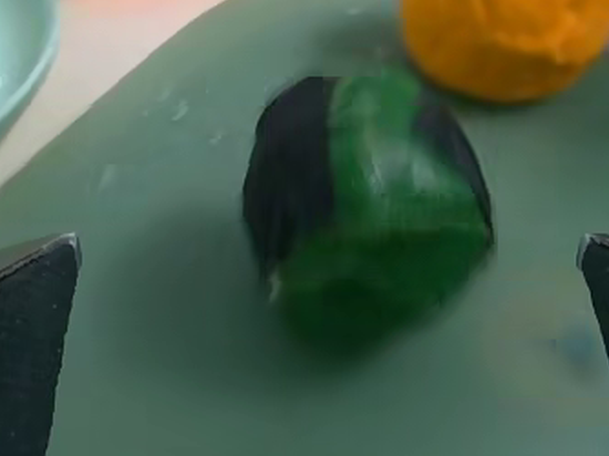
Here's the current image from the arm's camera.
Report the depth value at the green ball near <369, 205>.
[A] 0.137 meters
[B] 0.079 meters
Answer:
A
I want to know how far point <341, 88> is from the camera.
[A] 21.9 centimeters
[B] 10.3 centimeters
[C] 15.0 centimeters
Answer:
C
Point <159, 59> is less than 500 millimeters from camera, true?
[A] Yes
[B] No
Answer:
A
